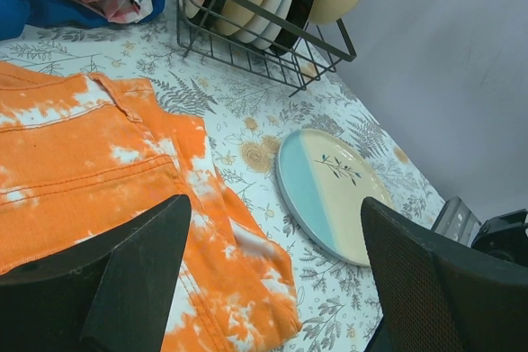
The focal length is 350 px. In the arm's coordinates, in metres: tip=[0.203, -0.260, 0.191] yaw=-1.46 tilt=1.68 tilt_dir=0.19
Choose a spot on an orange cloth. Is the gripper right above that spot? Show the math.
Orange cloth: at (90, 154)
Going straight down, the gripper lands at: (135, 333)
Error right in the picture ≈ -0.080 m
Error up in the picture ≈ 0.098 m
Picture right, in the arm's axes = (cos(yaw), sin(yaw)) = (cos(-1.46), sin(-1.46)) = (0.111, -0.994)
Picture up, in the arm's axes = (-sin(yaw), cos(yaw)) = (0.994, 0.111)
Move = error right × picture right + error up × picture up = -0.080 × (0.111, -0.994) + 0.098 × (0.994, 0.111) = (0.089, 0.090) m
New position = tip + move = (0.203, -0.260) + (0.089, 0.090) = (0.292, -0.170) m
Length of the move = √(0.089² + 0.090²) = 0.127 m
Lined up (within 0.02 m)? 0.127 ≥ 0.02, so no
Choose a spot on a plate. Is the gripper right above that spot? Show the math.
Plate: at (326, 180)
Going straight down, the gripper lands at: (135, 333)
Error right in the picture ≈ 0.183 m
Error up in the picture ≈ 0.235 m
Picture right, in the arm's axes = (cos(yaw), sin(yaw)) = (cos(-1.46), sin(-1.46)) = (0.111, -0.994)
Picture up, in the arm's axes = (-sin(yaw), cos(yaw)) = (0.994, 0.111)
Move = error right × picture right + error up × picture up = 0.183 × (0.111, -0.994) + 0.235 × (0.994, 0.111) = (0.254, -0.156) m
New position = tip + move = (0.203, -0.260) + (0.254, -0.156) = (0.457, -0.416) m
Length of the move = √(0.254² + (-0.156)²) = 0.298 m
Lined up (within 0.02 m)? 0.298 ≥ 0.02, so no
